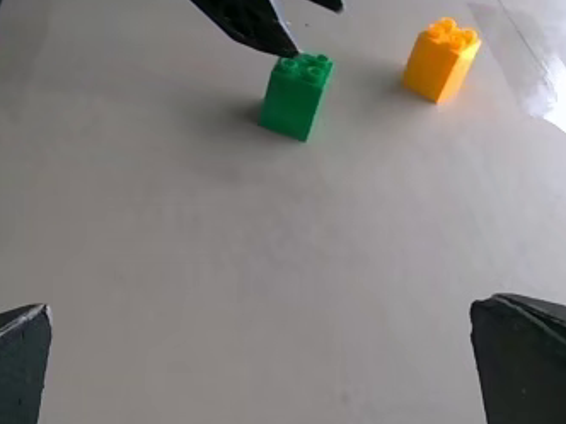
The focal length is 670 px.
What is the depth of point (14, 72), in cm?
39.7
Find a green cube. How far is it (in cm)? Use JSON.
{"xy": [297, 79], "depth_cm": 37.0}
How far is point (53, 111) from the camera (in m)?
0.38
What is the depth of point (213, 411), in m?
0.27
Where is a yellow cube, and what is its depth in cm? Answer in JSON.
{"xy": [445, 48], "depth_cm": 42.4}
